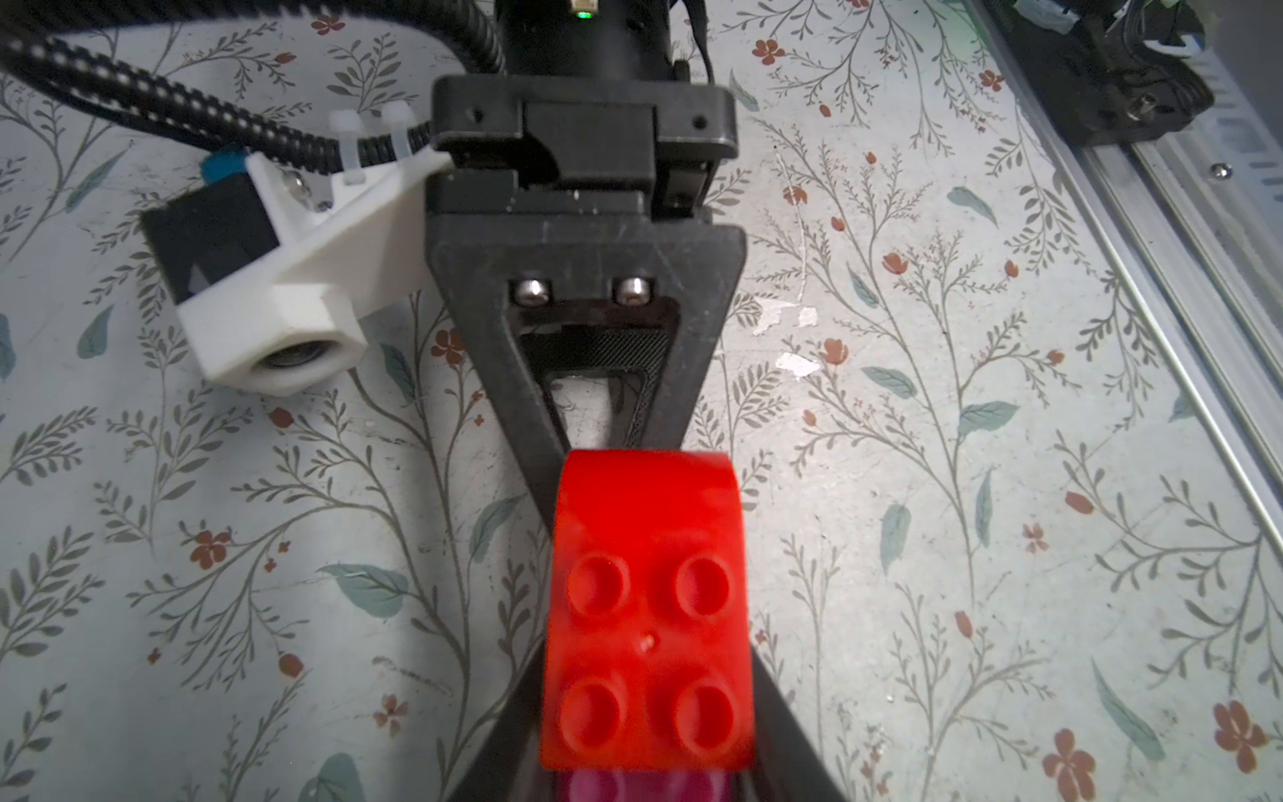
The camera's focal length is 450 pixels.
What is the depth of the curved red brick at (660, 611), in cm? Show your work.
Real span: about 3.1 cm
Opposite edges: (550, 610), (747, 612)
Span in the image = sqrt((747 - 550)^2 + (612 - 610)^2) = 197 px
Distance from the camera = focal length * real span / span in the image = 450 * 3.1 / 197 = 7.1 cm
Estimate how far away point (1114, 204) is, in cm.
23.1
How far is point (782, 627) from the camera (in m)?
0.16
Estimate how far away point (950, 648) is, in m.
0.16
